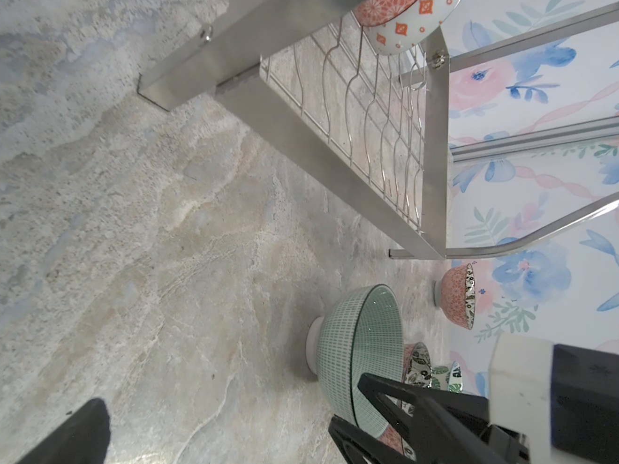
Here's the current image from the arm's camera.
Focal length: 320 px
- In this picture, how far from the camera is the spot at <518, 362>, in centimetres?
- 14.6 centimetres.
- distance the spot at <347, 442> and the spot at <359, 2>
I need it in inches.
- 8.7 inches.
